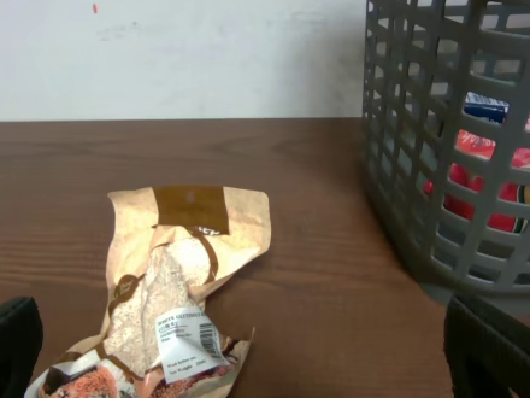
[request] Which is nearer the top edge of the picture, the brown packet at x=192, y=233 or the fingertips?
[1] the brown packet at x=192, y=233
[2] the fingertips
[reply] 1
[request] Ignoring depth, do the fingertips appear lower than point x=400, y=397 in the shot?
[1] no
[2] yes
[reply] 1
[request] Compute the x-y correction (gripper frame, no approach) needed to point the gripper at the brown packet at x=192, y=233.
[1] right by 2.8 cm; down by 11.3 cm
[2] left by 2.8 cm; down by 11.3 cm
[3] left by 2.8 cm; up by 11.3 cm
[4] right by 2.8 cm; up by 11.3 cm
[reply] 2
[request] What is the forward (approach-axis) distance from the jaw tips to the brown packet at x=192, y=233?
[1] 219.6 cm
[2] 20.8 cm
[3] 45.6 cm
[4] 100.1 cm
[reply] 2
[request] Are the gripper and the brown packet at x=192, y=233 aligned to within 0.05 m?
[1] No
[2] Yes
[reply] 1
